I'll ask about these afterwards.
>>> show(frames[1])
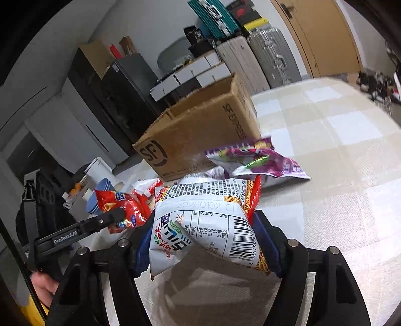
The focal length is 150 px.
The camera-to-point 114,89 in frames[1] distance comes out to 67 inches.
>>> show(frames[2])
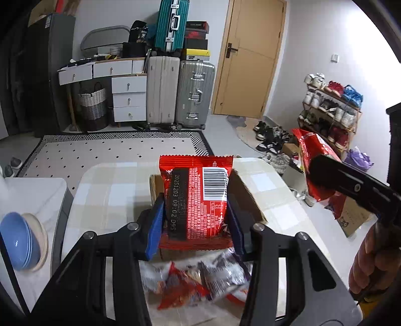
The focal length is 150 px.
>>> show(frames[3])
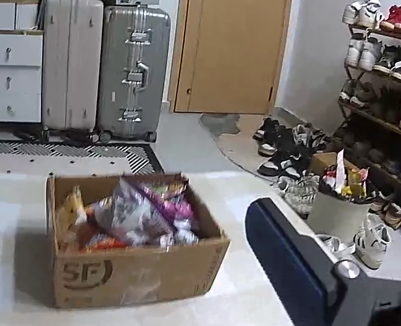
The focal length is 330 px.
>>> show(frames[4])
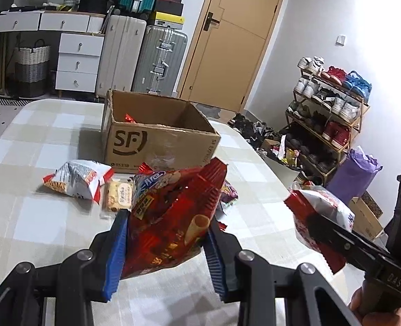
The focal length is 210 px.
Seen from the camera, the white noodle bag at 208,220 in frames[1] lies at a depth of 3 inches.
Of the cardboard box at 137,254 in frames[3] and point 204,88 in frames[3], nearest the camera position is the cardboard box at 137,254 in frames[3].
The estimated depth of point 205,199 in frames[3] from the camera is 27 inches.
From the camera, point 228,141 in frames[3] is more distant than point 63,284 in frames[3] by 72 inches.
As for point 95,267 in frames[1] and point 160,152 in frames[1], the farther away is point 160,152 in frames[1].
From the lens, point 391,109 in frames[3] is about 65 inches away.
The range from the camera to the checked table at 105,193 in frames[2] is 16 inches.
